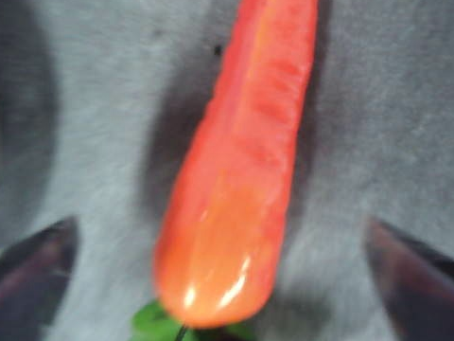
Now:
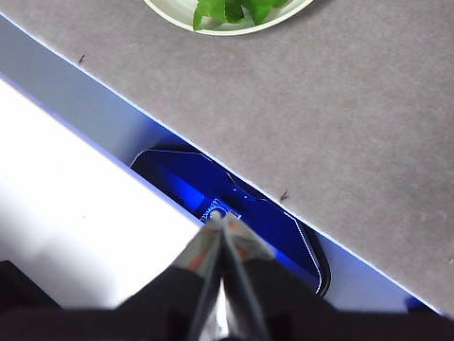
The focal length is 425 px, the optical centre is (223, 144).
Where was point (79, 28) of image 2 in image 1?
out of view
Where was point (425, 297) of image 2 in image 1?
out of view
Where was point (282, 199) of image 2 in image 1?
out of view
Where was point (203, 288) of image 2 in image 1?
on the gripper
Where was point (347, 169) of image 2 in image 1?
out of view
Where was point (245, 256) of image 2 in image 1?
on the gripper
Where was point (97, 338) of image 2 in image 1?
on the gripper
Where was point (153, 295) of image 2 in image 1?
on the gripper
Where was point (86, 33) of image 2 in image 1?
out of view
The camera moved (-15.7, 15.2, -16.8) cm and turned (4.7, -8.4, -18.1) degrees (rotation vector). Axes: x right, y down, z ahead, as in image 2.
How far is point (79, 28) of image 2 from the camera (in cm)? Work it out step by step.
In image 1: out of view, so can't triangulate
Depth ≈ 39.8 cm
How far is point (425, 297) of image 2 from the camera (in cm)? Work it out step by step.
In image 1: out of view, so can't triangulate
Depth ≈ 31.5 cm
